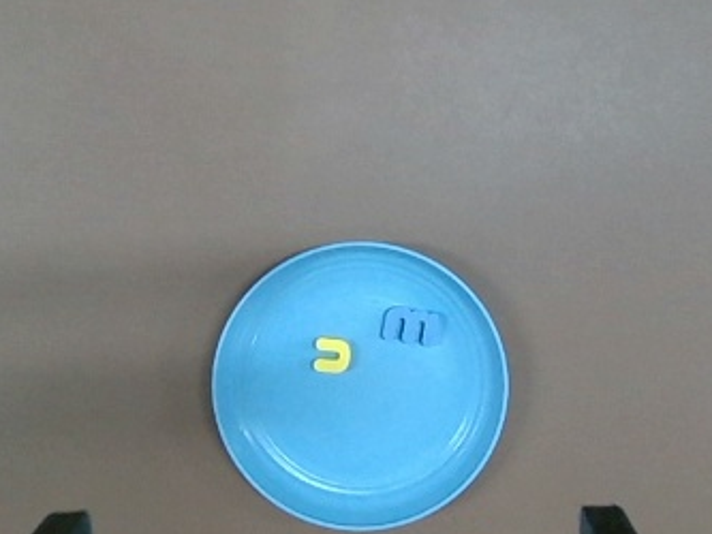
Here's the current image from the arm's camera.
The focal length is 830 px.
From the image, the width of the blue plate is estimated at 8 in.
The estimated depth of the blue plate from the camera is 22 in.
